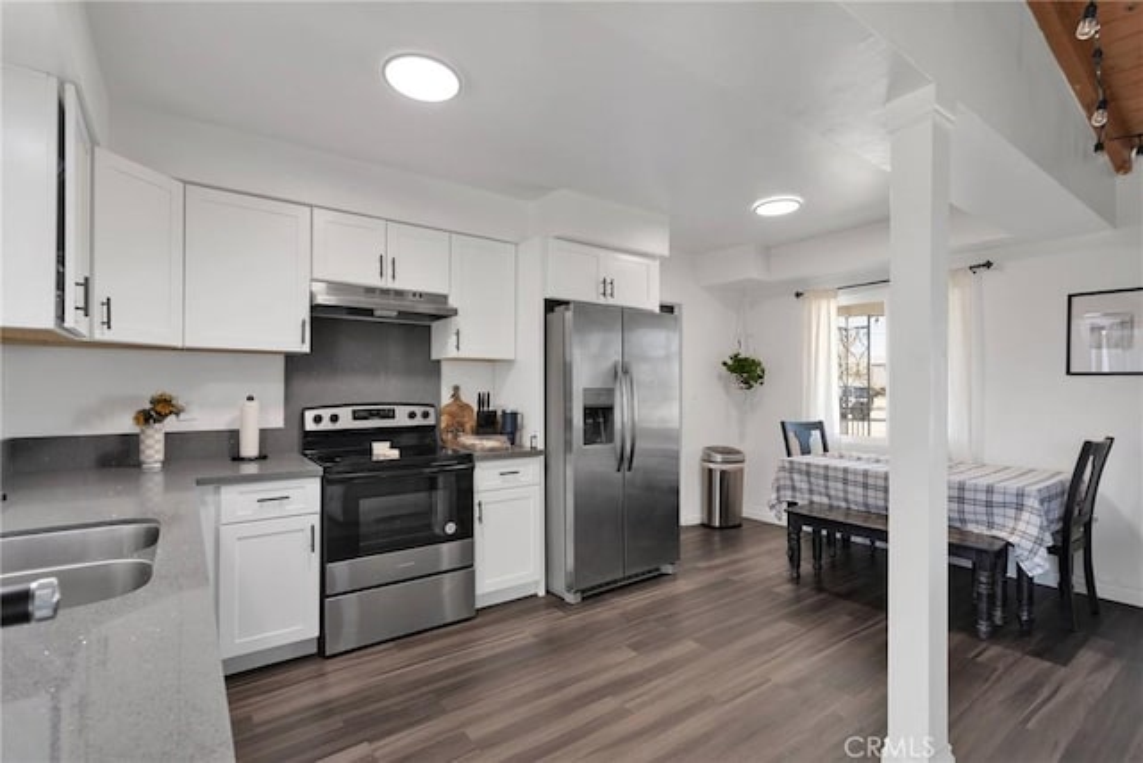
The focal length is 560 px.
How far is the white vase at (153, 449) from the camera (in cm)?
259.2
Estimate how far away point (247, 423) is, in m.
2.84
